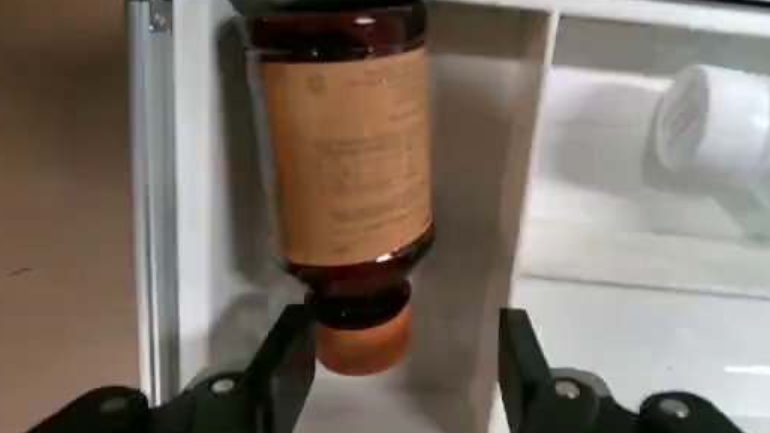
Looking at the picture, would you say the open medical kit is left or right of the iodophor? Left
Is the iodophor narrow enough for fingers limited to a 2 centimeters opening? No
